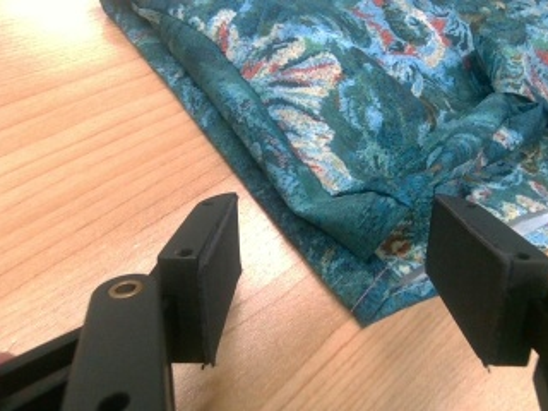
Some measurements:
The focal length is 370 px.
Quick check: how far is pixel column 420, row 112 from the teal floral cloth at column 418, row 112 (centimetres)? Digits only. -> 0.1
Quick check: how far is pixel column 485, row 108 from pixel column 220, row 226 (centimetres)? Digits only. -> 11.2
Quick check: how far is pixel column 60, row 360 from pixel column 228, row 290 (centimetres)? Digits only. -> 3.6
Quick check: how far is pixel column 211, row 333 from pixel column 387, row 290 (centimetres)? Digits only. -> 6.4
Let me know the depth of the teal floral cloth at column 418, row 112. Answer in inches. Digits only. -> 6.1
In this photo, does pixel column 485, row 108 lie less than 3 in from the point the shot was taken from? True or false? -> false
